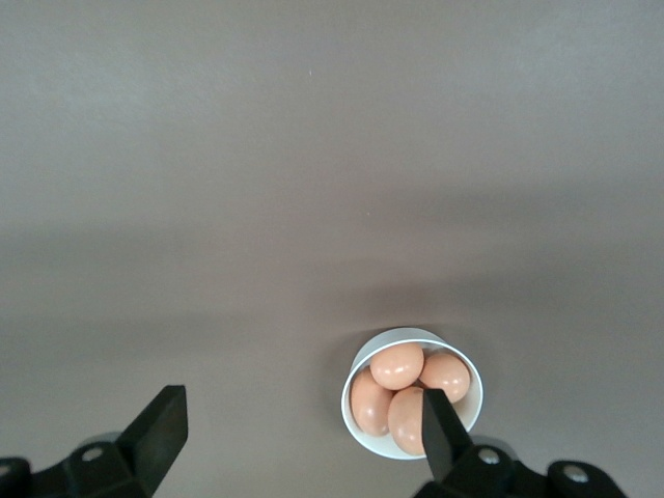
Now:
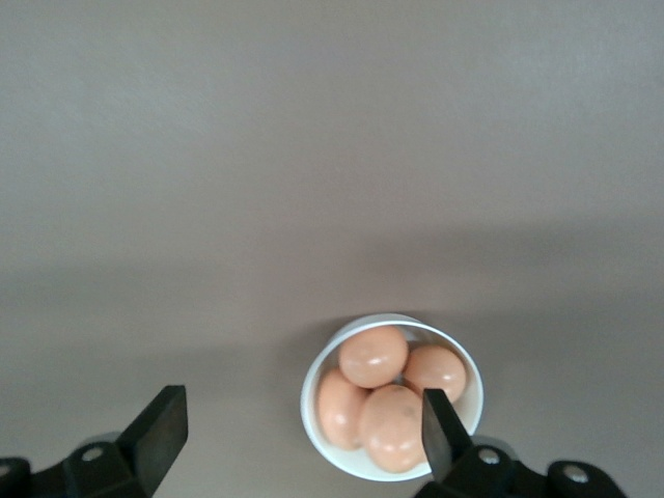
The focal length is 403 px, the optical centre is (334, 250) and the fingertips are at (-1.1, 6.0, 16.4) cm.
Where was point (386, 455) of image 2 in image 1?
[410, 443]
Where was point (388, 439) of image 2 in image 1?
[410, 430]
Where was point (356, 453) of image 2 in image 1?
[383, 439]
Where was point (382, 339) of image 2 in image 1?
[404, 353]
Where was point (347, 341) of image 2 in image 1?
[376, 355]
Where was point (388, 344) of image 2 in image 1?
[409, 356]
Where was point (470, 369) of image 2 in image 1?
[473, 374]
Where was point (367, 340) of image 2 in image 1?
[392, 354]
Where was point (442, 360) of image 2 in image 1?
[451, 367]
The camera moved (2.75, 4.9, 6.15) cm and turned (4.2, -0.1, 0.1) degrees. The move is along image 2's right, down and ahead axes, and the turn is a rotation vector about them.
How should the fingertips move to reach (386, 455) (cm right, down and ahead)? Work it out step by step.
Same point in image 1: (410, 443)
Lens distortion: small
Corrected for the turn = (410, 443) rotated by (-4.2, 0.1, -0.1) degrees = (414, 481)
Disparity in x = 414 - 386 = 28 px
Pixels from centre = 414 - 334 = 80 px
Depth = (focal length * move right - pixels from centre * move ahead) / disparity = (403 * 2.75 - 80 * 6.15) / 28 = (1108.25 - 492) / 28 = 616.25 / 28 = 22.0 cm
Right of the camera: about 2.9 cm
Down from the camera: about 11.3 cm
Offset = (right, down, depth) - fingertips = (2.9, 11.3, 22.0) - (-1.1, 6.0, 16.4) = (4.0, 5.3, 5.6) cm
Would closing now pinch that exact spot? no
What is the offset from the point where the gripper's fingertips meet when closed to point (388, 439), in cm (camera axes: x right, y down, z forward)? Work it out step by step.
Same point in image 1: (410, 430)
Lens distortion: small
Corrected for the turn = (410, 430) rotated by (-4.2, 0.1, -0.1) degrees = (414, 467)
Disparity in y = 467 - 439 = 28 px
Pixels from centre = 467 - 250 = 217 px
Depth = (focal length * move down - pixels from centre * move ahead) / disparity = (403 * 4.9 - 217 * 6.15) / 28 = (1974.7 - 1334.55) / 28 = 640.15 / 28 = 22.9 cm
Right of the camera = (x - centre x) * depth / focal length = (388 - 334) * 22.9 / 403 = 3.1 cm
Down from the camera = (y - centre y) * depth / focal length = (439 - 250) * 22.9 / 403 = 10.7 cm
Offset = (right, down, depth) - fingertips = (3.1, 10.7, 22.9) - (-1.1, 6.0, 16.4) = (4.2, 4.7, 6.5) cm
Would closing now pinch that exact spot? no
